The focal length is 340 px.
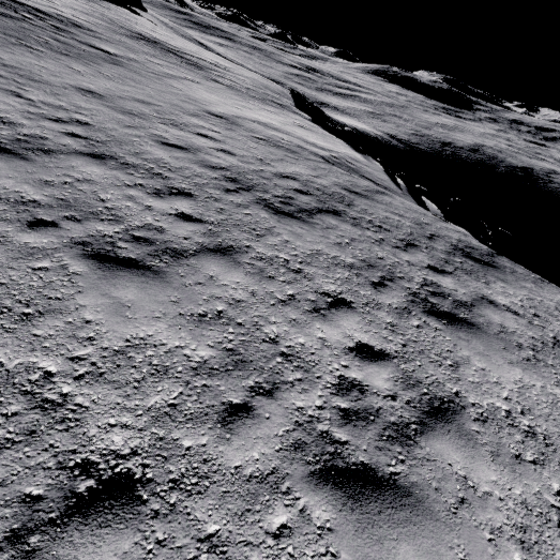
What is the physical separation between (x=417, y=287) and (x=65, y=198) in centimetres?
687

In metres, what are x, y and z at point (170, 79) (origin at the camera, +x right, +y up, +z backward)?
(-5.41, 9.95, -16.60)

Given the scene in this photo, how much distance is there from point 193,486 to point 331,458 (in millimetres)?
1410

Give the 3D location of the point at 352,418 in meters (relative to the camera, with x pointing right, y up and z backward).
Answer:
(0.85, -1.61, -4.08)

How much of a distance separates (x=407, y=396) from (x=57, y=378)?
411 cm

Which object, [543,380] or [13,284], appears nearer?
[13,284]

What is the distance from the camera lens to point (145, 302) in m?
4.51

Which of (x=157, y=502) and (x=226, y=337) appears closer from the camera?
(x=157, y=502)

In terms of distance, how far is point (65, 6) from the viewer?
22.5 meters

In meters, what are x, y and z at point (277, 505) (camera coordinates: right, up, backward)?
(-0.02, -1.99, -3.09)

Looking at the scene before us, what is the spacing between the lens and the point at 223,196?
7.84m

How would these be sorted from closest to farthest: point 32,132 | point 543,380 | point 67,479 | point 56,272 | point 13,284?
point 67,479
point 13,284
point 56,272
point 543,380
point 32,132

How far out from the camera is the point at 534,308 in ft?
26.9

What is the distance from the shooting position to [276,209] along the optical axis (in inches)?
322

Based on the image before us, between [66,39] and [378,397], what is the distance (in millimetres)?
20334

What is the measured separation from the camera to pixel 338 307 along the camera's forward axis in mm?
5747

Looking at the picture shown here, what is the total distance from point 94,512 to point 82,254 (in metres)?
3.38

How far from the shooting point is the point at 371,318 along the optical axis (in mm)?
5767

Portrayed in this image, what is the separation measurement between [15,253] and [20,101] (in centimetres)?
682

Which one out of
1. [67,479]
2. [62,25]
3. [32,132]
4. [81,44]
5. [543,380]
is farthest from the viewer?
[62,25]

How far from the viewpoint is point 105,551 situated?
2.50 m

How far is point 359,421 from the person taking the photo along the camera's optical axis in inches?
160

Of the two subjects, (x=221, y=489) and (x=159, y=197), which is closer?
(x=221, y=489)
